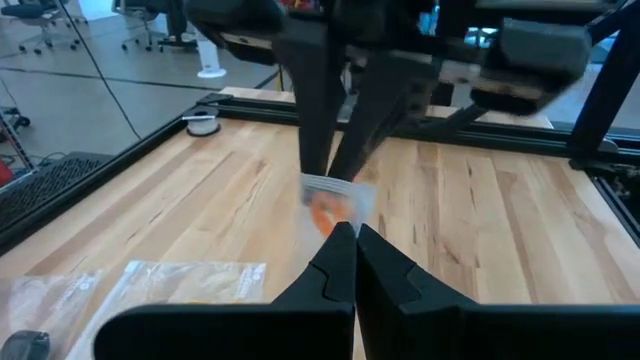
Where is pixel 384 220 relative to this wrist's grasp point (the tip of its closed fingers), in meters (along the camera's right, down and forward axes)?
(0.071, 0.030, 0.316)

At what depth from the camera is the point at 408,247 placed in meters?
0.385

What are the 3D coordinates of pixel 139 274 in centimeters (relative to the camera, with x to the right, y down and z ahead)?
(-20.1, 10.0, 35.2)

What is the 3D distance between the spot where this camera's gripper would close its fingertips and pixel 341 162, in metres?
0.053

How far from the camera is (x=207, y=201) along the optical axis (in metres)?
0.461

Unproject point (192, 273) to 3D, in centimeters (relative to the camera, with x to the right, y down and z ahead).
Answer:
(-14.3, 9.9, 35.5)

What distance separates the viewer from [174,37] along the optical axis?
13.239 ft

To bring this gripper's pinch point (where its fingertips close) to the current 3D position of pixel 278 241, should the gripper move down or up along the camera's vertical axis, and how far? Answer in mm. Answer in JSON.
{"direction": "down", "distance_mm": 52}

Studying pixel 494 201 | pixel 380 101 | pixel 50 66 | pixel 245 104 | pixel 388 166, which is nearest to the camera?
pixel 380 101

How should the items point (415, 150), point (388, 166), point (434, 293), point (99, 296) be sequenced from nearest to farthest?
1. point (434, 293)
2. point (99, 296)
3. point (388, 166)
4. point (415, 150)

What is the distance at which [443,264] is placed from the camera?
14.29 inches

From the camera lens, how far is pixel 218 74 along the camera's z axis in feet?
11.327

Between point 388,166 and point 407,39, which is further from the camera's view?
point 388,166

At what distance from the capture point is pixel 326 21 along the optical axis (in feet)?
0.499

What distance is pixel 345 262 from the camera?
75 millimetres

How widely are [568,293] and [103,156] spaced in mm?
1039

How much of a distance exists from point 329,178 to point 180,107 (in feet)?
9.729

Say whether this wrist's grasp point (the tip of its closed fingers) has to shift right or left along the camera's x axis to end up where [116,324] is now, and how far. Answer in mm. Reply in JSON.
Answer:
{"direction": "left", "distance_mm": 32}

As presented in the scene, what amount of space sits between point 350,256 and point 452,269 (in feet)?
1.049

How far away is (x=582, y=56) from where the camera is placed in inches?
4.68

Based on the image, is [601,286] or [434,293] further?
[601,286]

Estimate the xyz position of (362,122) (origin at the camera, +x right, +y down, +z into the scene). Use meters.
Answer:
(0.018, -0.028, 0.151)

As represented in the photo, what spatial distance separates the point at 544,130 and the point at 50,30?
5844 mm

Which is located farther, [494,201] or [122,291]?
[494,201]

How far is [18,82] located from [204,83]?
195.8 cm

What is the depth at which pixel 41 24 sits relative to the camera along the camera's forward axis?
13.909ft

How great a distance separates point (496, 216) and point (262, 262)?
31.0 centimetres
